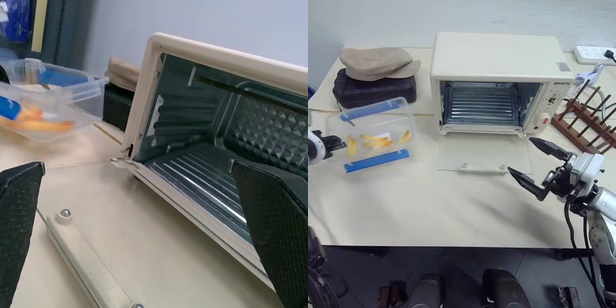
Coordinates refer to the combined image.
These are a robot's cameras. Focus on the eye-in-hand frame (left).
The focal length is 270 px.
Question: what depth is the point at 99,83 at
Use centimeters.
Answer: 37.6 cm

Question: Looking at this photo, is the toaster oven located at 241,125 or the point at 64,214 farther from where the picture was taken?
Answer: The toaster oven located at 241,125

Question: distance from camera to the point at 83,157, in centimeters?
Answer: 41.7 cm

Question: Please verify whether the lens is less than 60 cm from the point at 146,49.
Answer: Yes

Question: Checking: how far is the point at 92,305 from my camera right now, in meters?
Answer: 0.204 m

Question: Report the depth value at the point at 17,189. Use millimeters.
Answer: 75 mm

